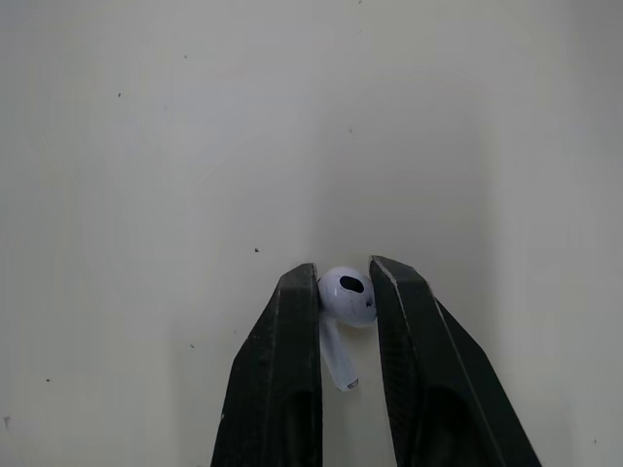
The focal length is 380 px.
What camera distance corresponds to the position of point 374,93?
106 millimetres

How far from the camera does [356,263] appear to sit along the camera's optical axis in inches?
4.13

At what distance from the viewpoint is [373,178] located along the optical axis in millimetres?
106

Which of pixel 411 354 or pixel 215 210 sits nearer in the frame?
pixel 411 354

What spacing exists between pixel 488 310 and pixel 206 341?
0.078 meters

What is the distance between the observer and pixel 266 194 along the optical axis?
104 mm

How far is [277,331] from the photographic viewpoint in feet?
0.230

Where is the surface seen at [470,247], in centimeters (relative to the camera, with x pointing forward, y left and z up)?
(10.7, -4.5, -0.3)

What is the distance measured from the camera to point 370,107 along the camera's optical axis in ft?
0.347

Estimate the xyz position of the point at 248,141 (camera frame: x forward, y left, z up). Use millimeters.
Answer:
(103, 17, 26)

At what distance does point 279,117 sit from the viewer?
10.4 centimetres

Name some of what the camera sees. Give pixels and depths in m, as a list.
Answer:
- white earbud [347,298]: 0.091 m

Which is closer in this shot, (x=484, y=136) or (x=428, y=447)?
(x=428, y=447)

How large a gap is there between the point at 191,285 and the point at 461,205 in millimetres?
78

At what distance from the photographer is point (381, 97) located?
0.348 feet

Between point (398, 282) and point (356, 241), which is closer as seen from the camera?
point (398, 282)

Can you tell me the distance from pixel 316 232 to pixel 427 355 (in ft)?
0.163
